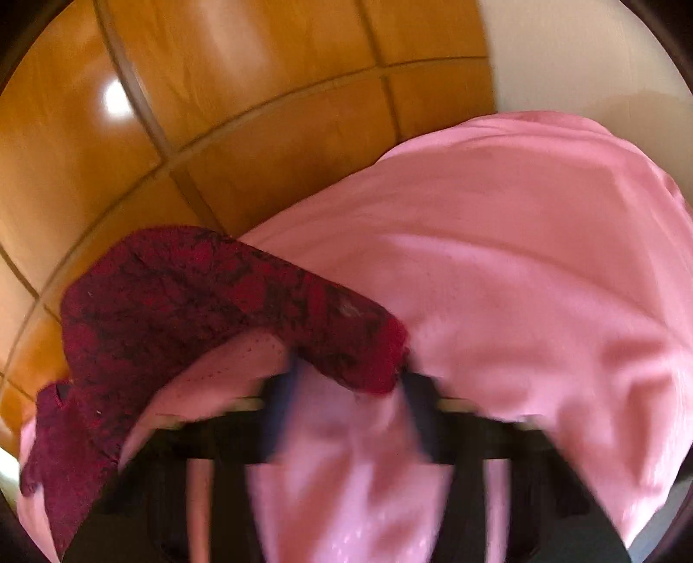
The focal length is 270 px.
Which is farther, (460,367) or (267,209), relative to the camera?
(267,209)

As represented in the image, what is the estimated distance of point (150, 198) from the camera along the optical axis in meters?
0.295

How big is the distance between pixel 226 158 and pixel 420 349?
36.1cm

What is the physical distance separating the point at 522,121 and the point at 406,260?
29.7cm

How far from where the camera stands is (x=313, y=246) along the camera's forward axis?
251mm

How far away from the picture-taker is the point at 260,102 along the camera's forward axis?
30.0 cm

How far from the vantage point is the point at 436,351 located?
13.8 centimetres

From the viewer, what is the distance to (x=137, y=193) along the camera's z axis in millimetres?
279

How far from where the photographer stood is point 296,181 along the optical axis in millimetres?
404

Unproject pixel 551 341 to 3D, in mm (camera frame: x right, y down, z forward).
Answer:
(117, 28, 114)

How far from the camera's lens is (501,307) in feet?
0.459

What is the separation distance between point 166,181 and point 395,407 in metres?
0.393

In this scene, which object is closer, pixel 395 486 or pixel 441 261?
pixel 395 486

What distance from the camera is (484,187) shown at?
8.23 inches

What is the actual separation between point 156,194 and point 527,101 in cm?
79.0

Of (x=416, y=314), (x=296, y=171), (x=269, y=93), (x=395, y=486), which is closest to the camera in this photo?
(x=395, y=486)

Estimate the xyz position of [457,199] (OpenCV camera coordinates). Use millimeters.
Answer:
(102, -81, 212)

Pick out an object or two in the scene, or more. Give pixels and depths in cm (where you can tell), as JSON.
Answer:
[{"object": "sleeve cuff", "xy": [359, 346]}, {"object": "pink sheet", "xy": [519, 260], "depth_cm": 15.2}]
